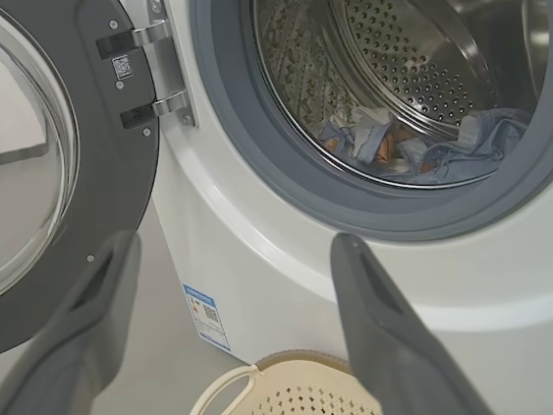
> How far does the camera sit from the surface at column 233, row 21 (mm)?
443 millimeters
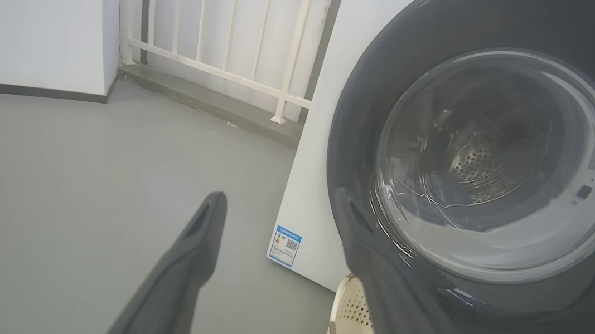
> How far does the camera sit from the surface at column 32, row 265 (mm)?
549 millimeters
